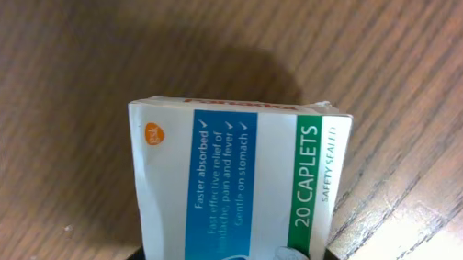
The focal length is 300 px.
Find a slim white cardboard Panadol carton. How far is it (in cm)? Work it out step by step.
Position in the image: (239, 160)
Opposite edges: (140, 208), (333, 208)
Span in the image = 333 − 140 = 193 px
Physical span ≈ 4.5 cm
Depth = focal length × physical span ÷ span in the image = 300 × 4.5 ÷ 193 = 7.0 cm
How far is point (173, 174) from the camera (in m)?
0.07
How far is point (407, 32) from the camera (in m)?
0.09
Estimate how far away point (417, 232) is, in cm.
10.2
